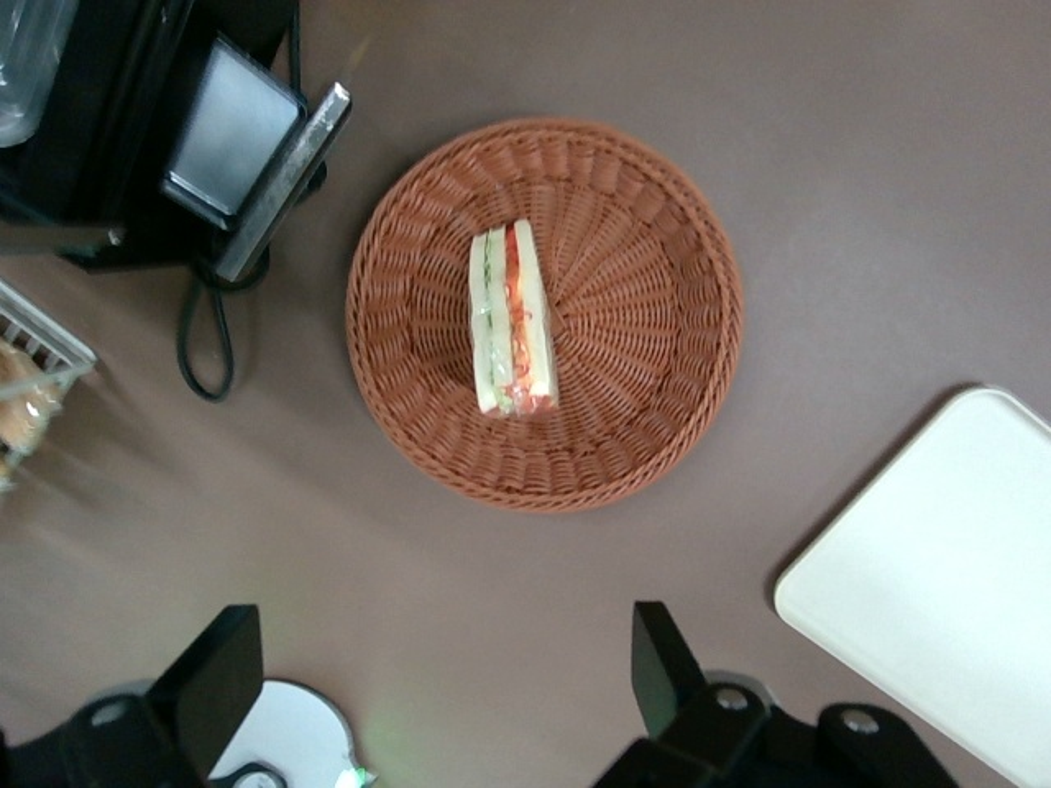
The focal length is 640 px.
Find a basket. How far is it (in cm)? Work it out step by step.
Position in the image: (657, 294)
Endpoints: (346, 297), (740, 332)
Size in the image = √((740 - 346)² + (332 - 297)²) = 396 px
Actual size ≈ 29.3 cm
Depth = focal length × actual size / size in the image = 640 × 29.3 / 396 = 47.4 cm
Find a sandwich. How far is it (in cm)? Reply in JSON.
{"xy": [511, 319], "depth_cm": 43.5}
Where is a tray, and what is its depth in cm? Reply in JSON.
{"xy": [936, 577], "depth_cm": 56.1}
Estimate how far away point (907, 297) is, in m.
0.503
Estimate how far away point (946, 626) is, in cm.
57.3
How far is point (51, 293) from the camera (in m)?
0.548
